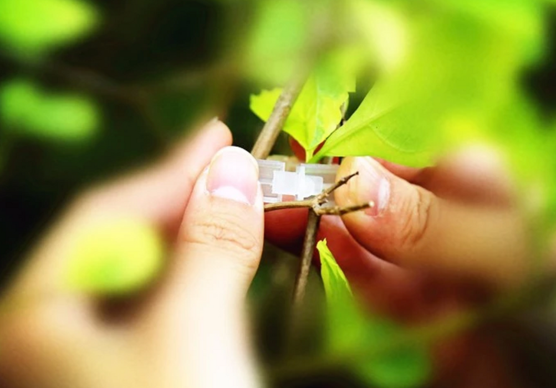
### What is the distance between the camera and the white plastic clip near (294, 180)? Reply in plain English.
The image puts the white plastic clip near (294, 180) at a depth of 255 millimeters.

